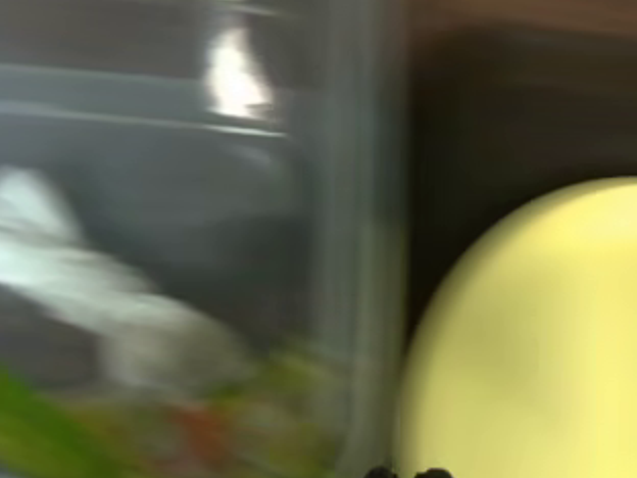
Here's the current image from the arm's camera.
> In this image, which is closer: the spot at pixel <215, 156> or the spot at pixel <325, 448>?
The spot at pixel <325, 448>.
> Find the distance between the spot at pixel <397, 434> and the spot at pixel <215, 156>.
About 11.3 cm.
> How far back from the lens is the spot at pixel <397, 434>?
About 20.9 cm.
> distance camera the spot at pixel <211, 460>
About 19.9 cm.
